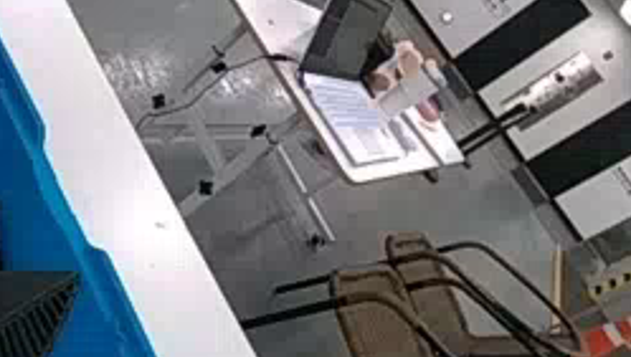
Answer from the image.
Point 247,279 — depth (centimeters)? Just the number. 187.3
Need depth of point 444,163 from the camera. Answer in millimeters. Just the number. 1841
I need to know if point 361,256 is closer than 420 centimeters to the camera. Yes
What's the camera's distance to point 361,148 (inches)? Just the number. 48.7
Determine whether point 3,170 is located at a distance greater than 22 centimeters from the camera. Yes
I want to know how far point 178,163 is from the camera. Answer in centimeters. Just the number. 192.2
